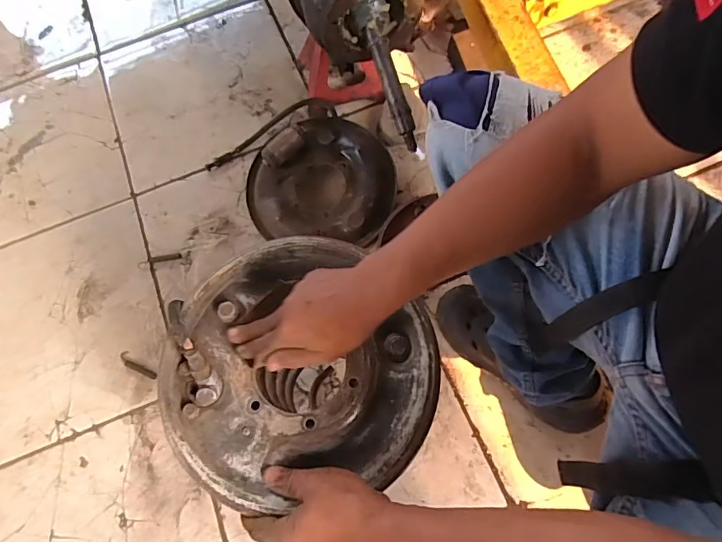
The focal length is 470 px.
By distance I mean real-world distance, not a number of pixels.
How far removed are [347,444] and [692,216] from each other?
396 millimetres

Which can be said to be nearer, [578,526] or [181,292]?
[578,526]

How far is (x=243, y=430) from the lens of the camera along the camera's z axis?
1.493 ft

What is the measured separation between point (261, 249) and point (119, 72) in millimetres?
767

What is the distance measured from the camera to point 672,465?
1.191 ft

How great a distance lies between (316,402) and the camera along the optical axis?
2.511 feet

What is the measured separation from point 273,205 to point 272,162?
77mm

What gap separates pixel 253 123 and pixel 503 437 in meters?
0.753

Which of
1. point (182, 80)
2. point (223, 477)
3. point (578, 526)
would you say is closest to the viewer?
point (578, 526)

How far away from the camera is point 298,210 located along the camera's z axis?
2.790ft

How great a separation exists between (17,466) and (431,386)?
70.4 centimetres

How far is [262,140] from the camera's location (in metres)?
0.954

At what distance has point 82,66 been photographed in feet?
3.416

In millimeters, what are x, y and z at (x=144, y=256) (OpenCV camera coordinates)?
(-401, -27, 875)

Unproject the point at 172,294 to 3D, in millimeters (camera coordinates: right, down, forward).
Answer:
(-335, 42, 841)

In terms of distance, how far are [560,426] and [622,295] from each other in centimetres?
32.7

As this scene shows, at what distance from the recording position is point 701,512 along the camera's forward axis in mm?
343

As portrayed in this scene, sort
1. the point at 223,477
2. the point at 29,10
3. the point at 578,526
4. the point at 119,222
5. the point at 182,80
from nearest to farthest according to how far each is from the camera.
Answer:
1. the point at 578,526
2. the point at 223,477
3. the point at 119,222
4. the point at 182,80
5. the point at 29,10

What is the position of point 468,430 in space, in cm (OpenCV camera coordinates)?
(16.6, 24.7, 73.0)

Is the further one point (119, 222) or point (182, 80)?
point (182, 80)

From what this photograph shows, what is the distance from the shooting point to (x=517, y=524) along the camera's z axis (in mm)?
328

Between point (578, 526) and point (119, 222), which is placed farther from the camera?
point (119, 222)

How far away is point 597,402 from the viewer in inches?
25.23
